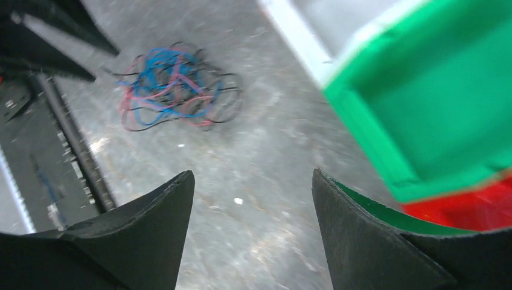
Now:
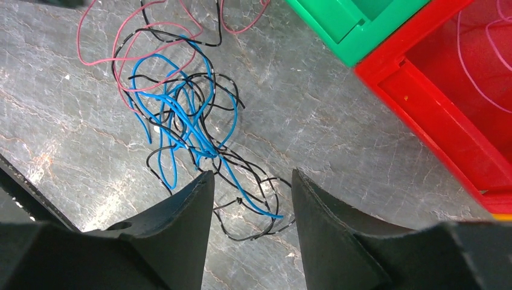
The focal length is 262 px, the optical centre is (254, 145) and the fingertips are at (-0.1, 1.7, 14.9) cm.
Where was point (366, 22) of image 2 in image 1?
[418, 183]
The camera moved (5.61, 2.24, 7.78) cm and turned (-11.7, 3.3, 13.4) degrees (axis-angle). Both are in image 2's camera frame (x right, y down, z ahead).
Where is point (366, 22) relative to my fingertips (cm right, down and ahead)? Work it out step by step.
Same point in image 1: (418, 183)
Lens distortion: small
Without the rotation = (418, 183) rotated by (11.7, -3.3, -13.4) degrees = (397, 93)
Parallax in y = 93 - 22 = 71 px
Pixels from centre = 93 - 145 = -52 px
Depth = (focal length * move down - pixels from centre * move ahead) / parallax = (262 * 2.24 - (-52) * 7.78) / 71 = (586.88 - (-404.56)) / 71 = 991.44 / 71 = 14.0 cm
Right of the camera ~ 6.1 cm
Down from the camera ~ -6.7 cm
Offset = (right, down, depth) - fingertips = (6.1, -6.7, 14.0) - (-0.1, 1.7, 14.9) = (6.2, -8.4, -0.9) cm
Between the fingers? no
